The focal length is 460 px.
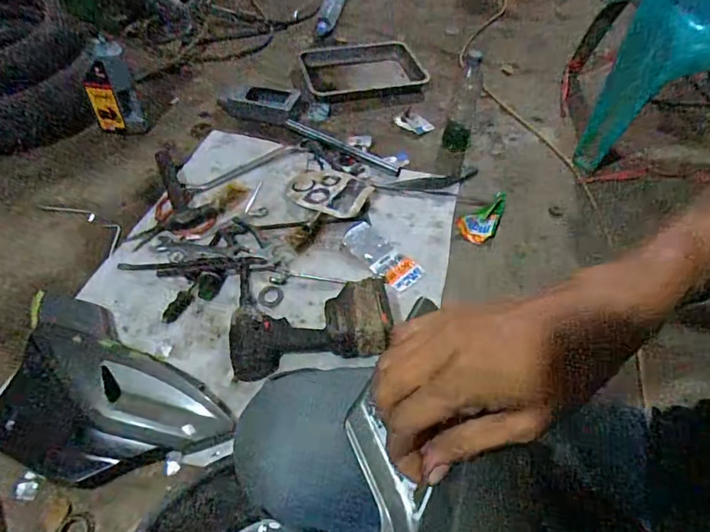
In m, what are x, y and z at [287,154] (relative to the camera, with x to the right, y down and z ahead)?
(-0.165, -0.272, 1.138)

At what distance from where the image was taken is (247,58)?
1379 millimetres

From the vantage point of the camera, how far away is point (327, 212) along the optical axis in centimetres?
97.6

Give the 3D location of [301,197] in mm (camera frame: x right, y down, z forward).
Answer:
(-116, -150, 1012)

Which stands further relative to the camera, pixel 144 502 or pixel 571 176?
pixel 571 176

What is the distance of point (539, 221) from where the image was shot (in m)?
1.022

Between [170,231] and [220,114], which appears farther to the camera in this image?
[220,114]

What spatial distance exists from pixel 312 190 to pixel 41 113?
62.8 cm

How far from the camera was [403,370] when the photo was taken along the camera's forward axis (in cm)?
26.9

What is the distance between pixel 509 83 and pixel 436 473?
135.8 cm

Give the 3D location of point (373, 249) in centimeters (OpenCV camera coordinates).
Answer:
(3.6, -3.3, 93.0)

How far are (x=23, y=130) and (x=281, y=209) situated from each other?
0.595 meters

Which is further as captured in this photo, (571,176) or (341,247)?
(571,176)

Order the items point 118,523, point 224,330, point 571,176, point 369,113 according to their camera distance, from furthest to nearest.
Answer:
point 369,113
point 571,176
point 224,330
point 118,523

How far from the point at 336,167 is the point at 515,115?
568 millimetres

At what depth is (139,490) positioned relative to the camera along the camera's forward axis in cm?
64.9

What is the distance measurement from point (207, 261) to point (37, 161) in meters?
0.489

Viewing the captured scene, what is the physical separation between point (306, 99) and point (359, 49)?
28.6 cm

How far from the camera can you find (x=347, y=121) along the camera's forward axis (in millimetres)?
1272

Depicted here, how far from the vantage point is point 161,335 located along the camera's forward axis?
799 millimetres

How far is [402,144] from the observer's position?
119.9 cm

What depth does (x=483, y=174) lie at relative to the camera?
1.109 m

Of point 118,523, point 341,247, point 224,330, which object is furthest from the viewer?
point 341,247
